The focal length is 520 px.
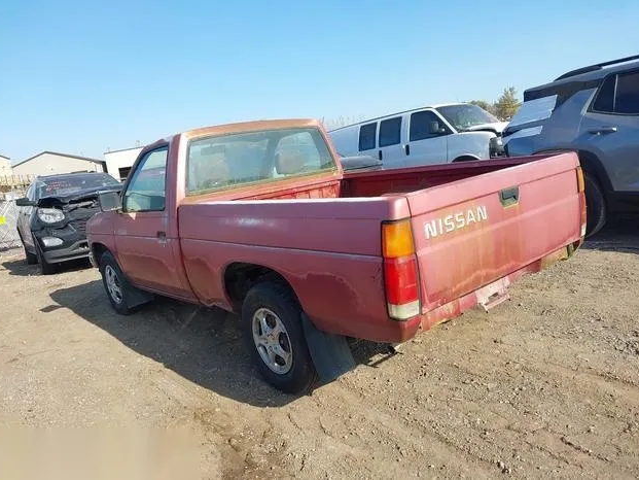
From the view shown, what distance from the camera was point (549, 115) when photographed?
7053 mm

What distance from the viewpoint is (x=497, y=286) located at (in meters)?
3.21

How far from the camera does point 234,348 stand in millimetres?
4612

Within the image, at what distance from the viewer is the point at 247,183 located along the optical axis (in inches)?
179

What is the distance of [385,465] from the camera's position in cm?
276

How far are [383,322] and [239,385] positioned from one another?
1.65 m

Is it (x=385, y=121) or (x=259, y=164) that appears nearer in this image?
(x=259, y=164)

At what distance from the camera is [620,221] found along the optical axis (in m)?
7.37

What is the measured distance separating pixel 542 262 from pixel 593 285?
1635 millimetres

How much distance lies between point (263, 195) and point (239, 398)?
172 cm

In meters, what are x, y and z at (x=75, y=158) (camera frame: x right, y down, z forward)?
(-34.96, -11.73, 74.07)

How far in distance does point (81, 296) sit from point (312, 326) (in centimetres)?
531

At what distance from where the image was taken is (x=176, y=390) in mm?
3973

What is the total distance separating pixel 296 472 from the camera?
2.82 metres

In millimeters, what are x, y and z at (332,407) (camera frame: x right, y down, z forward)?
(88, 1103, 3421)

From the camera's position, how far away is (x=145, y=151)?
502 cm

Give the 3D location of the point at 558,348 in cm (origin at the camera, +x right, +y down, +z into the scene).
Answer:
(171, 78, 373)

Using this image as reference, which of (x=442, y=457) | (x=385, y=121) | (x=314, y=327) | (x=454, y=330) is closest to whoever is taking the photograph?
(x=442, y=457)

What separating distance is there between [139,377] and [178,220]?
1.34 m

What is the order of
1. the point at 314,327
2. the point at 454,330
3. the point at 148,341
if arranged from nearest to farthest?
the point at 314,327
the point at 454,330
the point at 148,341

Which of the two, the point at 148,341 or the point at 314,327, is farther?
the point at 148,341

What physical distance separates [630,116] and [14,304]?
335 inches

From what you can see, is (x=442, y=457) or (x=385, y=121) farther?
(x=385, y=121)
